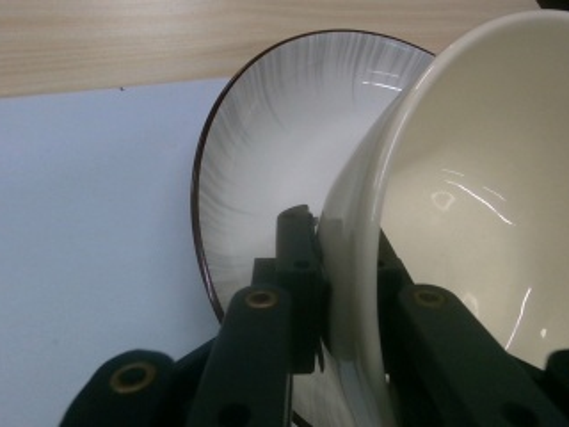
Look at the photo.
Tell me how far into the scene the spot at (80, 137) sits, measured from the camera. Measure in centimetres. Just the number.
14.5
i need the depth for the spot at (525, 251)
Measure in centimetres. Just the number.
12.3
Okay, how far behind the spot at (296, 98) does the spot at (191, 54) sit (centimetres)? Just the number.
3.5
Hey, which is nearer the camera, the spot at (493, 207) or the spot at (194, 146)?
spot at (493, 207)
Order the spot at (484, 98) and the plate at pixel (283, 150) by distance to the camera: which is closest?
spot at (484, 98)
